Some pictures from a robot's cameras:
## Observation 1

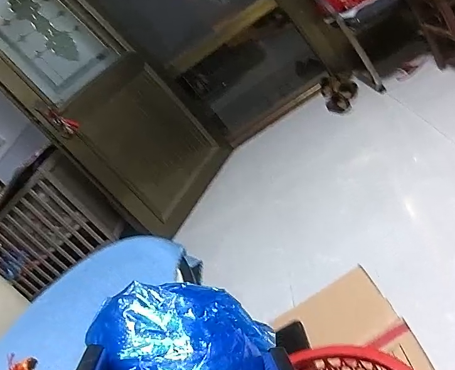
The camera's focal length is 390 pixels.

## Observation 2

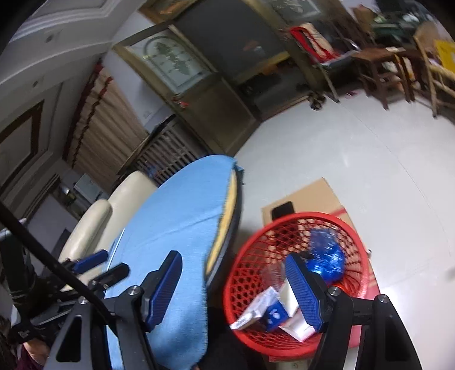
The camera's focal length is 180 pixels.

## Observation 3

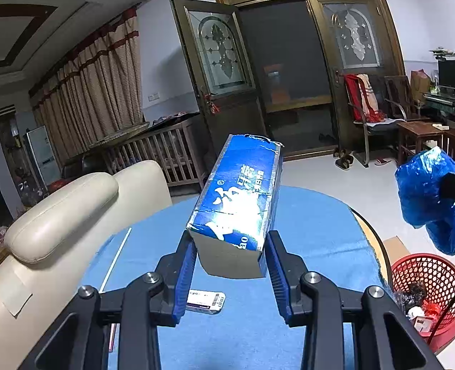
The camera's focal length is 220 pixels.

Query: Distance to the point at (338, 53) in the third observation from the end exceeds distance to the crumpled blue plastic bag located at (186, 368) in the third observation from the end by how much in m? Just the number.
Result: 2.32
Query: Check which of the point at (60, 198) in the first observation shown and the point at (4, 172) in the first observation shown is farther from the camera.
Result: point at (4, 172) in the first observation shown
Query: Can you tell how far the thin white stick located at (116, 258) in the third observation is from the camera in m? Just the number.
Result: 0.60
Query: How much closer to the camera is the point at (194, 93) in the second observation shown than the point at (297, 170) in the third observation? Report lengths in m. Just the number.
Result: 0.47
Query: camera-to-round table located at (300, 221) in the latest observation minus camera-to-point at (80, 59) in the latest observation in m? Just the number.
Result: -1.93
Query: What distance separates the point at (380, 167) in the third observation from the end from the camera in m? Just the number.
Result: 1.53
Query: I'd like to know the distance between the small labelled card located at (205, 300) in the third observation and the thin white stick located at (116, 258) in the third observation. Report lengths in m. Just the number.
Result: 0.38
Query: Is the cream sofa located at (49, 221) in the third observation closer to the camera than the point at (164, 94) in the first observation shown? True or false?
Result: true
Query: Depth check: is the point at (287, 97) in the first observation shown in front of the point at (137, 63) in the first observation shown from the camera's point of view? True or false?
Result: false
